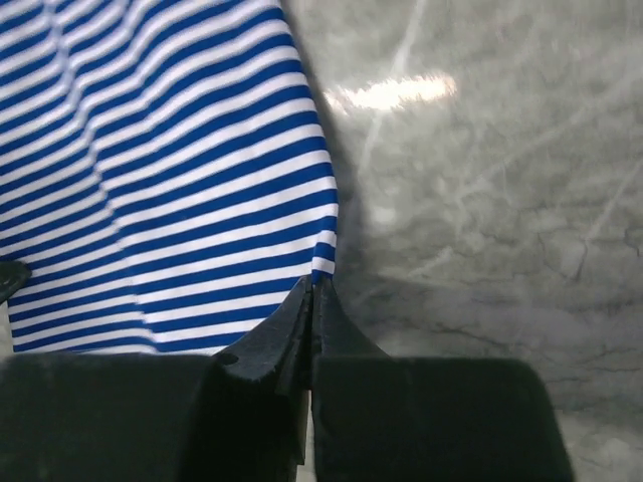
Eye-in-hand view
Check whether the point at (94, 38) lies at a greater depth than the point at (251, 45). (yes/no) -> Yes.
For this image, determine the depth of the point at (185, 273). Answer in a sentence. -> It's 181 millimetres away.
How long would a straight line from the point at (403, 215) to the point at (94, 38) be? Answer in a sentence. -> They're about 161 millimetres apart.
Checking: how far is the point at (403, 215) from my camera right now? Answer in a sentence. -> It's roughly 140 millimetres from the lens.
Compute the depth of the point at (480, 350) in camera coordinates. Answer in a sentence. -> The point at (480, 350) sits about 137 millimetres away.
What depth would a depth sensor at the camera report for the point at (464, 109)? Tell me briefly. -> Around 123 millimetres.
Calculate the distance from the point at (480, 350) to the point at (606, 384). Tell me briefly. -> ~37 millimetres
